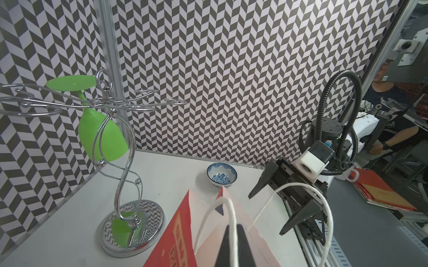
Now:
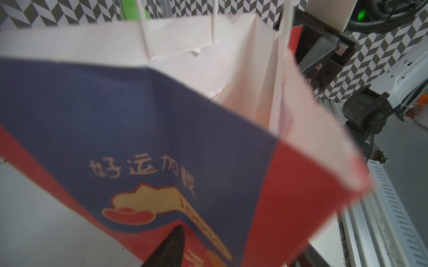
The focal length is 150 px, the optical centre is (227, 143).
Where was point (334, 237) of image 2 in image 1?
out of view
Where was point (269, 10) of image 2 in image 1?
[223, 99]
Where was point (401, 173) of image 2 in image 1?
[338, 227]
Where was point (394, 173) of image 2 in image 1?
[335, 229]
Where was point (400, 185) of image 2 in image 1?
[341, 241]
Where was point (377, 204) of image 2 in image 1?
out of view
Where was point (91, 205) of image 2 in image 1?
out of view
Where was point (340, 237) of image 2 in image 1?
out of view
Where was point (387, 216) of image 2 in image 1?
out of view
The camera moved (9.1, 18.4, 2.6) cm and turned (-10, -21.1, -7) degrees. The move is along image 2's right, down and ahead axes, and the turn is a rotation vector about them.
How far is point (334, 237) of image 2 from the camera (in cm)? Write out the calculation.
Match in image 1: out of view, so can't triangulate
Estimated depth ≈ 27.0 cm
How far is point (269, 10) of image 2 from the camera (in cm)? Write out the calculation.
Match in image 1: (223, 99)
Lens distortion: small, but non-square pixels can throw off triangulation
Estimated depth ≈ 55.2 cm
